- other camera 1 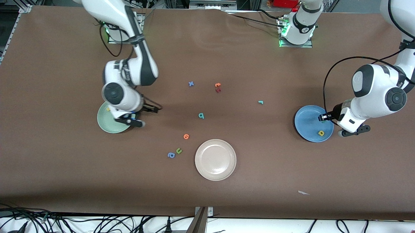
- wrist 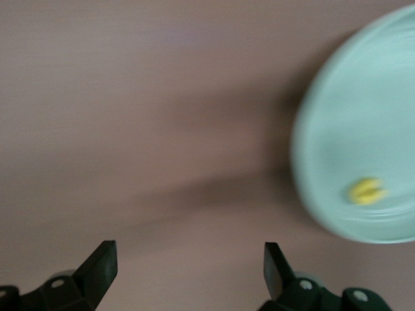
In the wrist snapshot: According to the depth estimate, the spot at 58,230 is 24.0 centimetres from the camera.
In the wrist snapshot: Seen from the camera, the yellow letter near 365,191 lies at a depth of 23.2 centimetres.
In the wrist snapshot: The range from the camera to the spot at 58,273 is 25.5 centimetres.
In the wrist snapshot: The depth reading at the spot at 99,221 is 24.0 centimetres.
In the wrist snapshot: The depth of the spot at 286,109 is 21.4 centimetres.
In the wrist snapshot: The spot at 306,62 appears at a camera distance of 20.3 centimetres.
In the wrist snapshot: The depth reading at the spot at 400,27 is 18.5 centimetres.
